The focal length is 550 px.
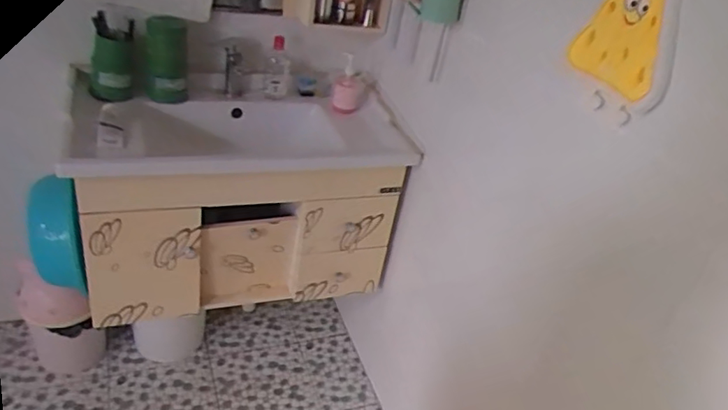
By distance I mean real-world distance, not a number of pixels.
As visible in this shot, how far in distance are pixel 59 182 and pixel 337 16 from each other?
841 mm

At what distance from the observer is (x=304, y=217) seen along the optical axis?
4.740ft

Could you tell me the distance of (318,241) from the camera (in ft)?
4.93

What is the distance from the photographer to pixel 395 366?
179.2cm

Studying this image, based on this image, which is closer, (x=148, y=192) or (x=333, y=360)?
(x=148, y=192)

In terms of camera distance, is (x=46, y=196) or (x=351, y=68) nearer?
(x=46, y=196)

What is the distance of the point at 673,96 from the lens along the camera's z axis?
775mm

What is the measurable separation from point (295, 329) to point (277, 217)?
27.89 inches

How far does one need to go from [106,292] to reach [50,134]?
40.6cm

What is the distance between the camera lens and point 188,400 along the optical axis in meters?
1.71

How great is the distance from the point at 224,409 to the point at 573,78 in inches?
54.65

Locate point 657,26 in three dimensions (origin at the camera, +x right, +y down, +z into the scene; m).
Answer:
(0.415, -0.251, 0.780)

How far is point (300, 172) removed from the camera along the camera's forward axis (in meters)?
1.31

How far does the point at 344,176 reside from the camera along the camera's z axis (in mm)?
1375

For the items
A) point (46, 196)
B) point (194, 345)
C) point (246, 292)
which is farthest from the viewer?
point (194, 345)

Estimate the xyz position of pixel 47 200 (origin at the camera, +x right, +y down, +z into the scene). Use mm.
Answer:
(-699, -10, 1218)

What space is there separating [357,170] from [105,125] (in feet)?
1.96

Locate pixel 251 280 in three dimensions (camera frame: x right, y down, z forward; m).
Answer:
(-0.315, 0.213, 1.551)

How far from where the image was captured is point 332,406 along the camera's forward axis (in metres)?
1.78

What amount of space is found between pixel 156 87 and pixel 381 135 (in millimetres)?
618

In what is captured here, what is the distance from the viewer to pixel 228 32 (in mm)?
1479

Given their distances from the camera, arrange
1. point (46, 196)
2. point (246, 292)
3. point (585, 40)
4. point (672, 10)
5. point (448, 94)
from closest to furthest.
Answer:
1. point (672, 10)
2. point (585, 40)
3. point (46, 196)
4. point (448, 94)
5. point (246, 292)

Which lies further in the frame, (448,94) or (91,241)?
(448,94)
